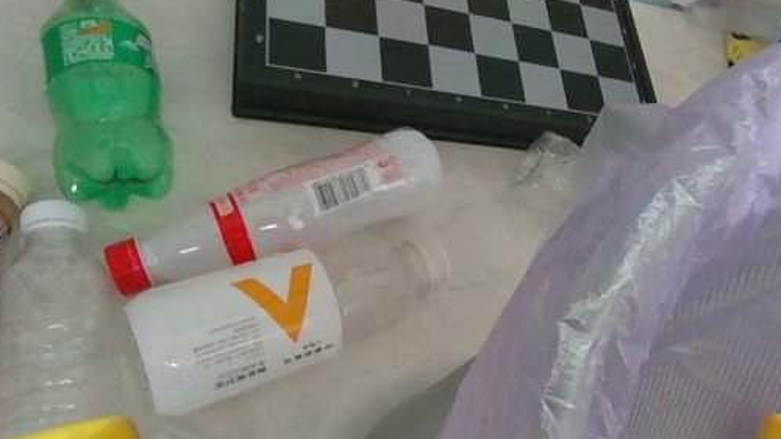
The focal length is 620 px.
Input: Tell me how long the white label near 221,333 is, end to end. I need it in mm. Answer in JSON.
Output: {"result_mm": 97}
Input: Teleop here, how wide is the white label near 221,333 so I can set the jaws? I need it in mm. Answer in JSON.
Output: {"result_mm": 63}
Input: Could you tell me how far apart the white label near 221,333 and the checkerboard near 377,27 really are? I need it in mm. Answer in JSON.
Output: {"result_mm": 259}
